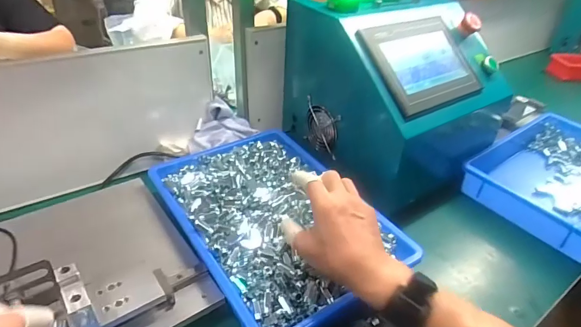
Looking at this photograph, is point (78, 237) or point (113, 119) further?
point (113, 119)

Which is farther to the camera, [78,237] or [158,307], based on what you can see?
[78,237]

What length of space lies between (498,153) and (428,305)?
490mm

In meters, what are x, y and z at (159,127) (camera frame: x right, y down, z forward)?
(-0.223, -0.061, 0.679)

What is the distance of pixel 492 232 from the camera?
668mm

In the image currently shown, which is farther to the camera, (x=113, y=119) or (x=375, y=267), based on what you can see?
(x=113, y=119)

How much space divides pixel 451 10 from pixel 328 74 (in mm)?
244

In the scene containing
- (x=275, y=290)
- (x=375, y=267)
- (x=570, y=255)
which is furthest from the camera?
(x=570, y=255)

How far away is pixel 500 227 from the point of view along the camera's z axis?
2.160 feet

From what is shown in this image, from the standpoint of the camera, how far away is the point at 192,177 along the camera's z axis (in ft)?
1.954

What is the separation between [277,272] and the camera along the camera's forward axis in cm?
46.1

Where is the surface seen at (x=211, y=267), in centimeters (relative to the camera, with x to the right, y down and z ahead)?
(-9.6, 12.6, 47.2)

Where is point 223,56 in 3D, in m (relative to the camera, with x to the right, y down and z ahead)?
(-0.157, -0.250, 0.927)

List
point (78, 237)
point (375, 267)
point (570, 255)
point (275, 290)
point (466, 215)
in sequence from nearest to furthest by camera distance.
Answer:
point (375, 267)
point (275, 290)
point (78, 237)
point (570, 255)
point (466, 215)

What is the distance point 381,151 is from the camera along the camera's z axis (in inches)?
23.84

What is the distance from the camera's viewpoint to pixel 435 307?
0.346 metres

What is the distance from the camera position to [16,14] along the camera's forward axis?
1.104 m

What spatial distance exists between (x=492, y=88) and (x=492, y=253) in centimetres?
27.4

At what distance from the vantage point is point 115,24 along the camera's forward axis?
0.945m

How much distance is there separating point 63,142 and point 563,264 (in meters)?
0.801

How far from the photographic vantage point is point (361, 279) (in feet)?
1.237

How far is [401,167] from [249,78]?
1.120 feet

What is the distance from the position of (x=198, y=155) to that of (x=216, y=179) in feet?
0.319
